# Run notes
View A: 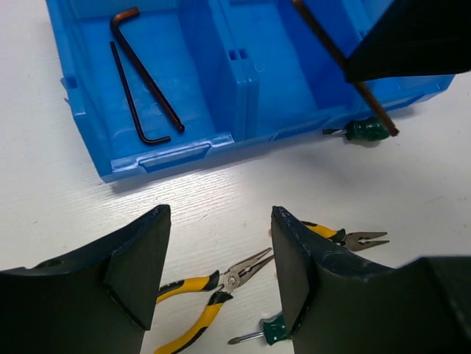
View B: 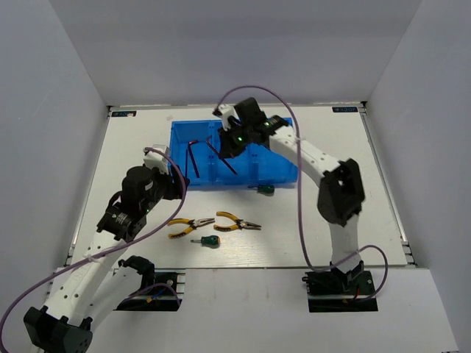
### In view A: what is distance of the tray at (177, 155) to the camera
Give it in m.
0.297

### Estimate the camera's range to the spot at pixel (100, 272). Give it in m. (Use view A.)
0.071

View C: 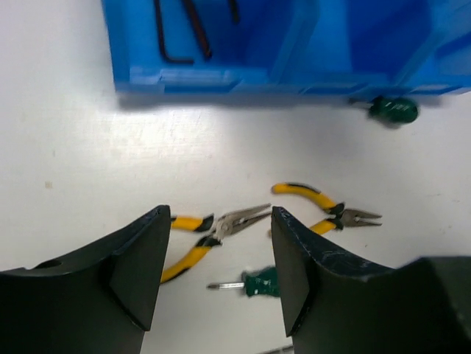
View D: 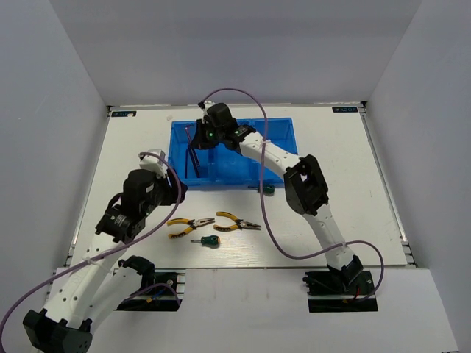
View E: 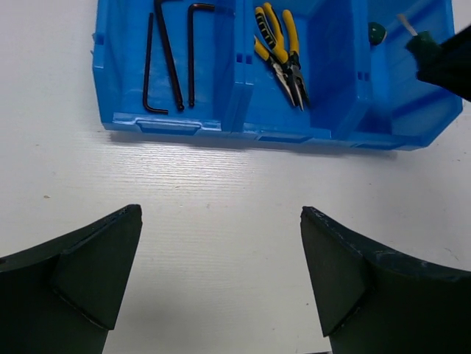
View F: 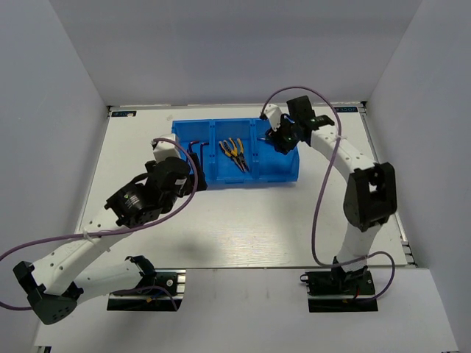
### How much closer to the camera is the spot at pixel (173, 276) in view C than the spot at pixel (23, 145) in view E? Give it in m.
0.062

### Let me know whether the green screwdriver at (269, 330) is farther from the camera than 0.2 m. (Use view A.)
Yes.

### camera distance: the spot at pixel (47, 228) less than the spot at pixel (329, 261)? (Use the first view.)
No.

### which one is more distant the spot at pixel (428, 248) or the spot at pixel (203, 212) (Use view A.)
spot at pixel (428, 248)

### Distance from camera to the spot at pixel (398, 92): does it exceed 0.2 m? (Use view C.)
Yes.

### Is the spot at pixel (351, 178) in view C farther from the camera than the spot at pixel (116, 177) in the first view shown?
Yes.

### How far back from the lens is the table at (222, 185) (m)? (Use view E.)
0.405

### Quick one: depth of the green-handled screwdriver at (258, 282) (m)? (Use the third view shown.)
0.304

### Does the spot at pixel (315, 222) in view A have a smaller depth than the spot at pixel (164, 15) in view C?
No.

